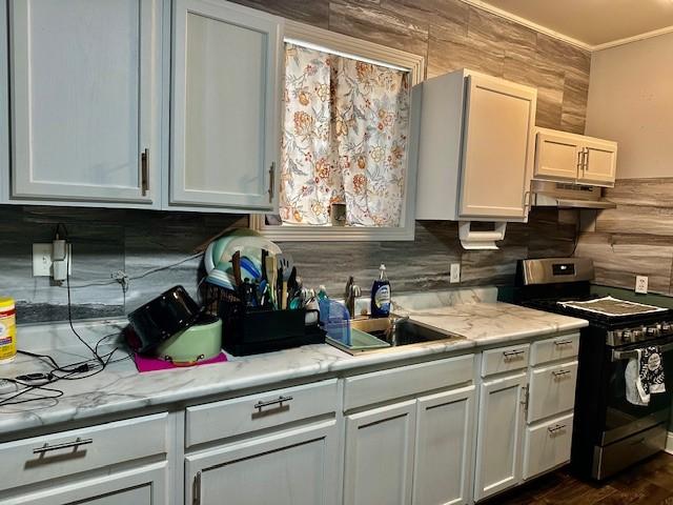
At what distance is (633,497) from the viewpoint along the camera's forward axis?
2486 millimetres

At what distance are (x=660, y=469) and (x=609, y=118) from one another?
7.52 feet

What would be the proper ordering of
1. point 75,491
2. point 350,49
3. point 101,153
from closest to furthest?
point 75,491
point 101,153
point 350,49

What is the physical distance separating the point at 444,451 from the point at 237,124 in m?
1.60

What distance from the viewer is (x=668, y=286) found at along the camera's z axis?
2980mm

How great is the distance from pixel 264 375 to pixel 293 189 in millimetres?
1052

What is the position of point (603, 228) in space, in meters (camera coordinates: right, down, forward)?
(1.90, -0.17, 3.34)

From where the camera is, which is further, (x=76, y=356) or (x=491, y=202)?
(x=491, y=202)

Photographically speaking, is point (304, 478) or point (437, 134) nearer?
point (304, 478)

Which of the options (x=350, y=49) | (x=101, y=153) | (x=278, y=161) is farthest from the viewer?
(x=350, y=49)

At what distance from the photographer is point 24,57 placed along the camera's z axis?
135 cm

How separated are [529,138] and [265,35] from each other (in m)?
1.58

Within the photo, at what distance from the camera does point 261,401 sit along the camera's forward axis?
1527 millimetres

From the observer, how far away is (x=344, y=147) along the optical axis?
2.46 m

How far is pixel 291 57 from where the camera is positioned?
2.21 m

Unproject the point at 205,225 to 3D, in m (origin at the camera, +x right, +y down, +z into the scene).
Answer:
(-0.56, -0.11, 2.00)

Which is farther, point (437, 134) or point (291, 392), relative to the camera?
point (437, 134)

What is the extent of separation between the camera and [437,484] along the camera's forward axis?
2.04 metres

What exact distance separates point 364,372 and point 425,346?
0.97 ft

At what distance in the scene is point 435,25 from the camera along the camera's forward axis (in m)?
2.61

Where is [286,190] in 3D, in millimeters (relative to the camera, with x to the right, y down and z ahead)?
(-242, -298, 2275)

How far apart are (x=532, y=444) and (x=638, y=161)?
6.67 feet

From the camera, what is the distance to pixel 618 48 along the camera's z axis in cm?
325
